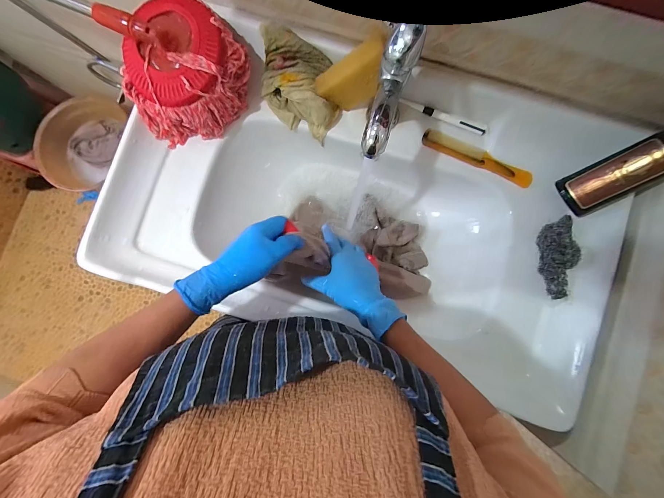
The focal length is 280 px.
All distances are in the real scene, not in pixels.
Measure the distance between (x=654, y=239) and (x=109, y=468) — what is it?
0.67 metres

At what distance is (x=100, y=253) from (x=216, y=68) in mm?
353

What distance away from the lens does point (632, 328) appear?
0.41 meters

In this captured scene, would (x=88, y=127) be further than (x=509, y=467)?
Yes

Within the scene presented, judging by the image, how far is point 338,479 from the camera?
5.66 inches

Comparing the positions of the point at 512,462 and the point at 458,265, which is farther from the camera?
the point at 458,265

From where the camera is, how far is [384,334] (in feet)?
1.23

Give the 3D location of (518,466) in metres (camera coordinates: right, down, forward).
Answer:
(0.156, 0.182, 0.238)

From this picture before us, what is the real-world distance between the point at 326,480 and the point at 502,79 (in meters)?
0.52

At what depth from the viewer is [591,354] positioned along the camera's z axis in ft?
1.39

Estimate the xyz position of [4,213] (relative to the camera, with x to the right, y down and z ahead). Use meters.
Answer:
(-1.575, -0.170, 1.361)

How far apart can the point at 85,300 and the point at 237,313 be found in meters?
1.38

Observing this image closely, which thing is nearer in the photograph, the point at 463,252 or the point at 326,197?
the point at 463,252

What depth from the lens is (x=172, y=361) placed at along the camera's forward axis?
0.691 feet

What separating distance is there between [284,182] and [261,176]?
0.158ft

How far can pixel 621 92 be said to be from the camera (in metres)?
0.39

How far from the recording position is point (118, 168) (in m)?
0.48

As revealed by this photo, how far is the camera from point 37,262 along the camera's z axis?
1.41 metres

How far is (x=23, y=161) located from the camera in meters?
1.14

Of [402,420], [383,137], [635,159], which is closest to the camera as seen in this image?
[402,420]

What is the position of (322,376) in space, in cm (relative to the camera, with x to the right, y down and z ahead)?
(-0.7, 9.2, 20.6)

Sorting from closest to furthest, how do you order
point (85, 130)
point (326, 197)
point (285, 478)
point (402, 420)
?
point (285, 478)
point (402, 420)
point (326, 197)
point (85, 130)

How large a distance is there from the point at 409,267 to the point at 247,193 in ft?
1.19
